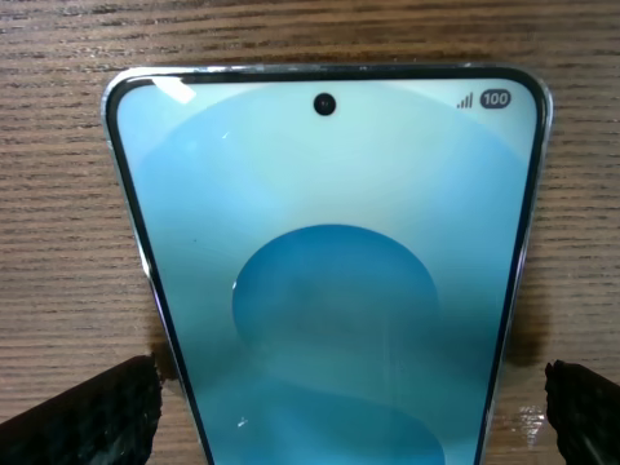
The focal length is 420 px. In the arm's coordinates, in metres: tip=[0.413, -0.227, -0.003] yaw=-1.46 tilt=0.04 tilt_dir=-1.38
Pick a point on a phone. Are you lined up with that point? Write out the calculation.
Phone: pixel (328, 182)
Spot straight below the gripper: (358, 375)
Offset right in the image ≈ -0.006 m
Offset up in the image ≈ 0.047 m
Image right, in the arm's axes = (cos(yaw), sin(yaw)) = (cos(-1.46), sin(-1.46)) = (0.111, -0.994)
Image up, in the arm's axes = (-sin(yaw), cos(yaw)) = (0.994, 0.111)
Move = offset right × image right + offset up × image up = -0.006 × (0.111, -0.994) + 0.047 × (0.994, 0.111) = (0.046, 0.011) m
New position = tip + move = (0.413, -0.227) + (0.046, 0.011) = (0.459, -0.216) m
Length of the move = √(0.046² + 0.011²) = 0.047 m
Lined up (within 0.02 m)? 0.047 ≥ 0.02, so no
